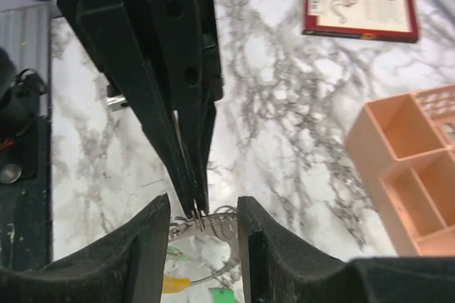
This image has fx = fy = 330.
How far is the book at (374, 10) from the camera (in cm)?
57.6
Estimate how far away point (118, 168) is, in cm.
46.5
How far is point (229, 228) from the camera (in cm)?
20.3
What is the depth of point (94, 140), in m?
0.489
